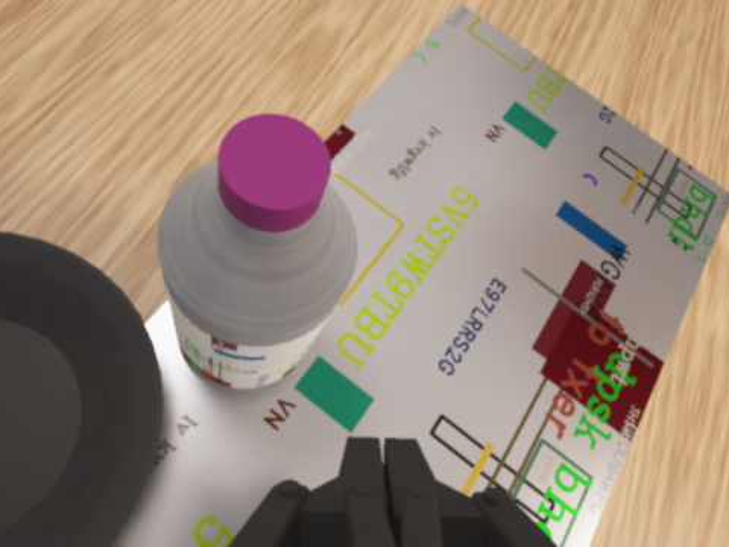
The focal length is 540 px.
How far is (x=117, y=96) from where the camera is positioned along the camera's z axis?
0.315m

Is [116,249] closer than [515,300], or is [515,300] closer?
[116,249]

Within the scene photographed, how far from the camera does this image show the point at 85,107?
12.10 inches

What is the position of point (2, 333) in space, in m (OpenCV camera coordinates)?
(-0.171, 0.028, 0.247)

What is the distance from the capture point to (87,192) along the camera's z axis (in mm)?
288

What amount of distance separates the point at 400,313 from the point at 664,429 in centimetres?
16.8

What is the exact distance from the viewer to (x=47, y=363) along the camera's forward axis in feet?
0.811

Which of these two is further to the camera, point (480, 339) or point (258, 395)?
point (480, 339)

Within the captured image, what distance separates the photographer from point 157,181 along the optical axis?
30.1 cm

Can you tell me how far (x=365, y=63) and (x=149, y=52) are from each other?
14.2cm

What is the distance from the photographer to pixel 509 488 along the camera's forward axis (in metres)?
0.287

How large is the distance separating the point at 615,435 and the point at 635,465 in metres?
0.019

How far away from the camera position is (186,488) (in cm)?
24.7

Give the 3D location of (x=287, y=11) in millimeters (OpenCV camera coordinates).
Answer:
(-54, -182, 375)

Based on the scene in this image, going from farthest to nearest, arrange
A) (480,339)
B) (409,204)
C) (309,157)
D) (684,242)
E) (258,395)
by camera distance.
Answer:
(684,242)
(409,204)
(480,339)
(258,395)
(309,157)

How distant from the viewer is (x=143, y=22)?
341mm

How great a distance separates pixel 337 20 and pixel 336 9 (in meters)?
0.010
